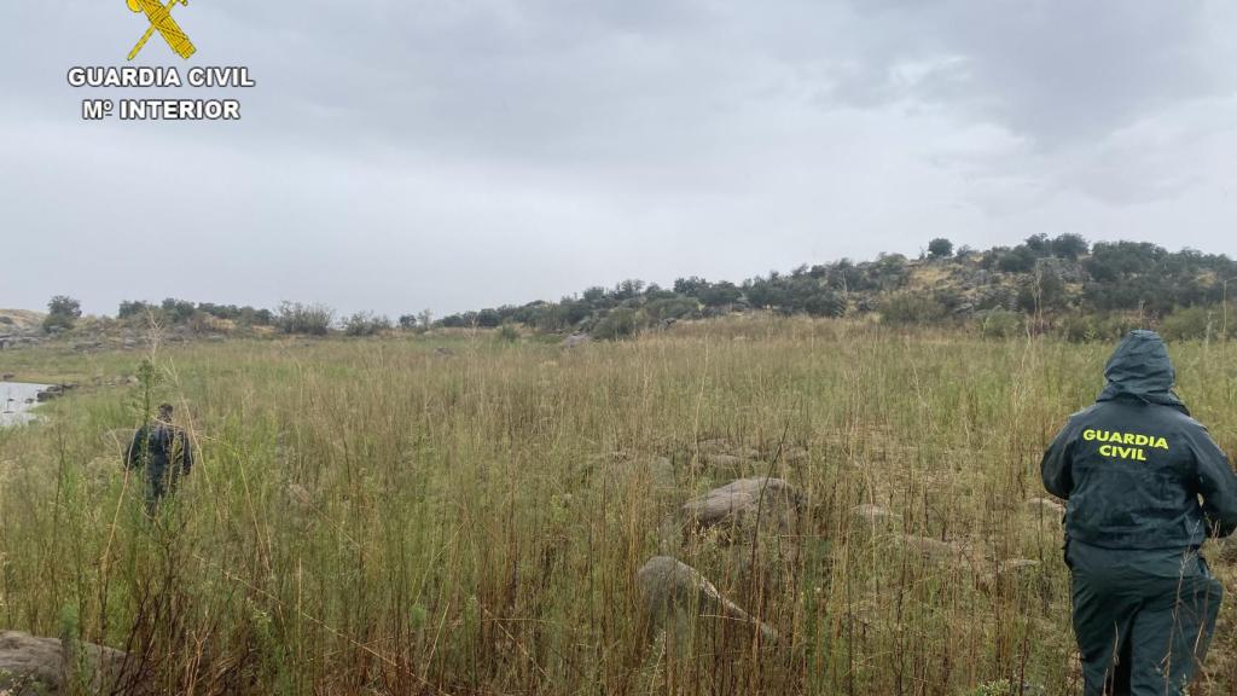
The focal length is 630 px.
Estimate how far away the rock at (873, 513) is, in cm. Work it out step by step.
Endpoints: (852, 510), (898, 519)
Physical size ≈ 29.9 cm
Apparent size = √((898 − 852)² + (519 − 510)²) = 47 px
Distance = focal length × physical size / apparent size = 630 × 29.9 / 47 = 400.8 cm
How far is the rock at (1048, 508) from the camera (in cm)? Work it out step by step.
Endpoints: (1026, 502), (1064, 510)
Physical size ≈ 28.3 cm
Apparent size = √((1064 − 1026)² + (510 − 502)²) = 39 px
Distance = focal length × physical size / apparent size = 630 × 28.3 / 39 = 457.2 cm
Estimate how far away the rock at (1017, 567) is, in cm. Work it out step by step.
Endpoints: (999, 566), (1040, 564)
Physical size ≈ 22.8 cm
Apparent size = √((1040 − 999)² + (566 − 564)²) = 41 px
Distance = focal length × physical size / apparent size = 630 × 22.8 / 41 = 350.3 cm
